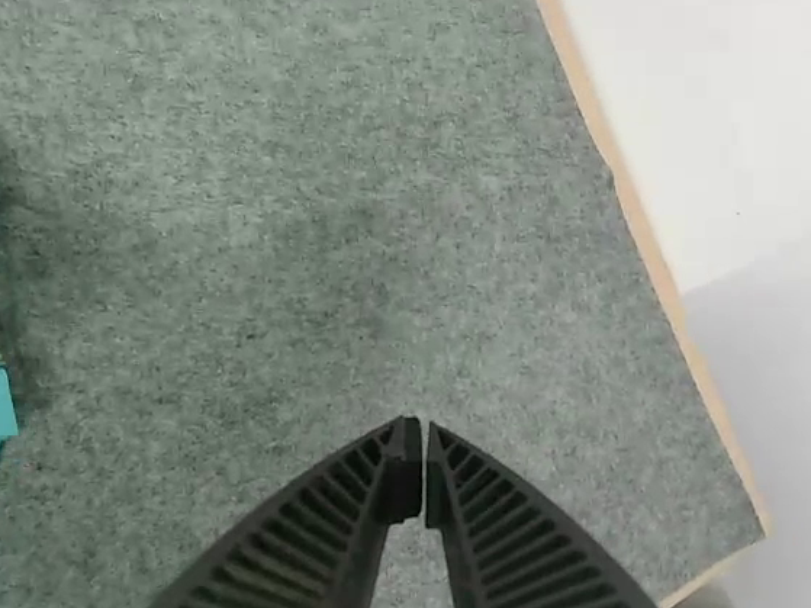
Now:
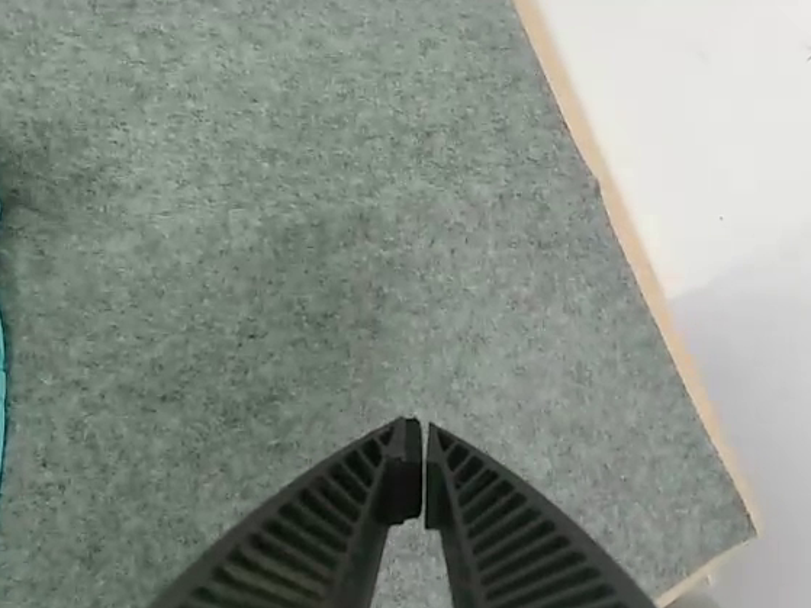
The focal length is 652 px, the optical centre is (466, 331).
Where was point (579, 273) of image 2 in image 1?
[589, 268]
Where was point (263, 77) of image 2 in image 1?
[265, 66]
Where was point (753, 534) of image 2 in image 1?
[761, 536]
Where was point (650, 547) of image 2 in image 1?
[655, 550]
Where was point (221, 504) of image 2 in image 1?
[217, 508]
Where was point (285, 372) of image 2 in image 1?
[283, 372]
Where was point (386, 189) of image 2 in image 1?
[391, 182]
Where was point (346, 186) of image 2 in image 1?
[349, 180]
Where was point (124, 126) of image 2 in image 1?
[121, 120]
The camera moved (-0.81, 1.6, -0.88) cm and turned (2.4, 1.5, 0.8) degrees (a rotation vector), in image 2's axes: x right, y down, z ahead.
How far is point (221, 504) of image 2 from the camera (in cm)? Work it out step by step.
In image 1: (217, 508)
Lens distortion: small
Corrected for the turn = (217, 508) rotated by (-2.4, -1.5, -0.8) degrees = (197, 543)
Shift in y = 543 - 504 = 39 px
Pixels from centre = 543 - 331 = 212 px
Depth = (focal length · move down - pixels from centre · move ahead) / shift = (652 · 1.6 - 212 · (-0.88)) / 39 = (1043.2 - (-186.56)) / 39 = 1229.76 / 39 = 31.5 cm
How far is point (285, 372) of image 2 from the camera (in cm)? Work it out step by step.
In image 1: (283, 372)
Lens distortion: small
Corrected for the turn = (283, 372) rotated by (-2.4, -1.5, -0.8) degrees = (265, 403)
Shift in y = 403 - 372 = 31 px
Pixels from centre = 403 - 331 = 72 px
Depth = (focal length · move down - pixels from centre · move ahead) / shift = (652 · 1.6 - 72 · (-0.88)) / 31 = (1043.2 - (-63.36)) / 31 = 1106.56 / 31 = 35.7 cm
